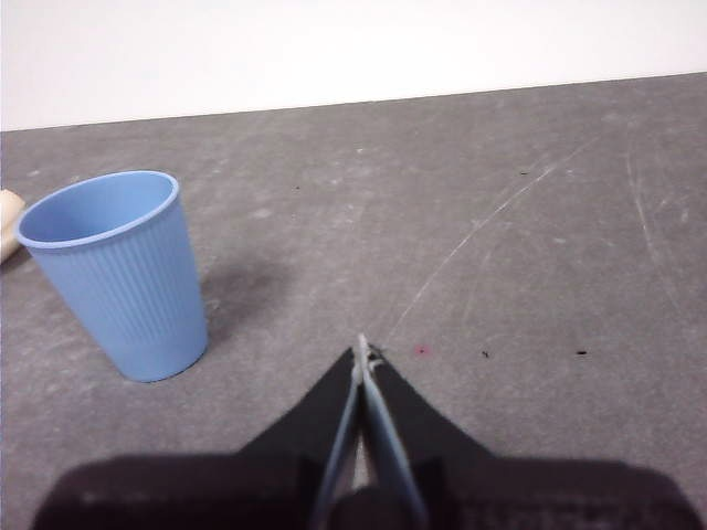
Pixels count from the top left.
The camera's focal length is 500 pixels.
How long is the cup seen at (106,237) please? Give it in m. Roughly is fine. It's about 0.12 m long.
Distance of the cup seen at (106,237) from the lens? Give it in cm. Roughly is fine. Close to 24 cm.
